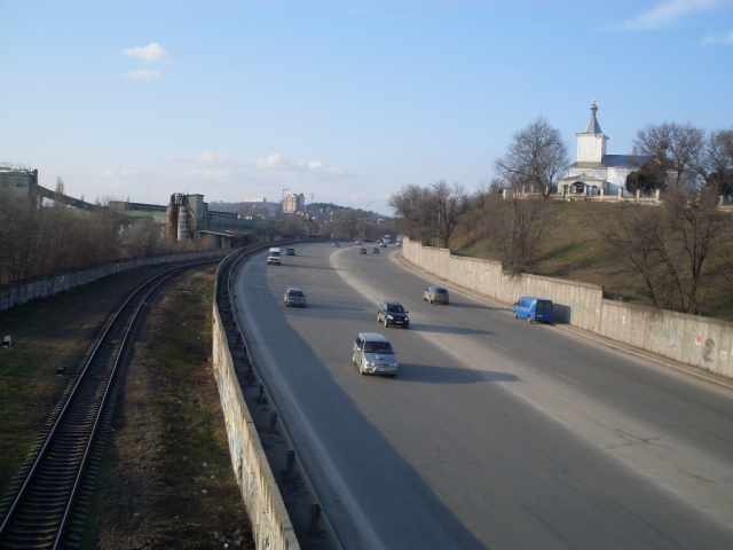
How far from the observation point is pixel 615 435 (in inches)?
630

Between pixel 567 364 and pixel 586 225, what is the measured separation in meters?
35.6

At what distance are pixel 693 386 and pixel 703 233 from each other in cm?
929

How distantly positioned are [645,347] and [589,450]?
15.7 m

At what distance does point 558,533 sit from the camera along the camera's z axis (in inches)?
405

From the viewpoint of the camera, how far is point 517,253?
46188mm

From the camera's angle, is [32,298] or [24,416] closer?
[24,416]

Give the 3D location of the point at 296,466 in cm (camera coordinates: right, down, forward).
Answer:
(-147, 400, 1223)

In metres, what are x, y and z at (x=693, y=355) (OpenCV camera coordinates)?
(14.01, 3.46, 25.12)

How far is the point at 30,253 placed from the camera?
43.4 metres

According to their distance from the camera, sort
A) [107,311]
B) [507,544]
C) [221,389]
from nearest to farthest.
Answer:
[507,544] → [221,389] → [107,311]

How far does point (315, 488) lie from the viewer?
11773 mm

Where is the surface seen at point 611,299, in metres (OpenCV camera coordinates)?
(13.29, 1.34, 31.88)

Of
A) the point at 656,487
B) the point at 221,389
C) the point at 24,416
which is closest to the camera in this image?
the point at 656,487

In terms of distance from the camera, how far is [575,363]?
25.2 metres

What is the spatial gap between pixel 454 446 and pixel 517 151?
68066mm

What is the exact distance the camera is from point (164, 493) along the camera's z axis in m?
11.7

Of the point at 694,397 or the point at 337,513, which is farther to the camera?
the point at 694,397

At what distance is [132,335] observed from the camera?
2702 cm

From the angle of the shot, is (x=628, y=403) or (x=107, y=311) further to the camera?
(x=107, y=311)

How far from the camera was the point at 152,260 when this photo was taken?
6388 cm

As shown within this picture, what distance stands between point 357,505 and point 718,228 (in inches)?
970

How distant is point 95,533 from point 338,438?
20.1ft
